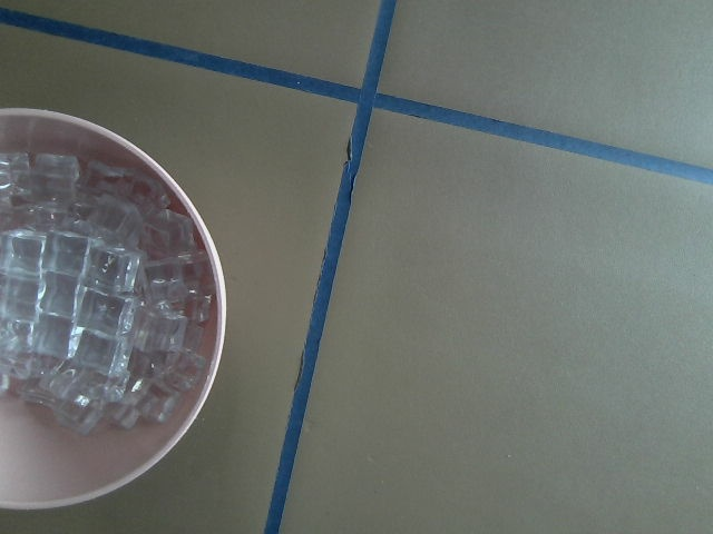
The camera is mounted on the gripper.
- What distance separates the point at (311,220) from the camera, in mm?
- 353 mm
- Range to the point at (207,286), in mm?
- 304 mm
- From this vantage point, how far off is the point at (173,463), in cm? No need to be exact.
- 36 cm
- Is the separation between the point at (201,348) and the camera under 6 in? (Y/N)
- N
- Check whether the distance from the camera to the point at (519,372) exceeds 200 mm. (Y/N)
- Y
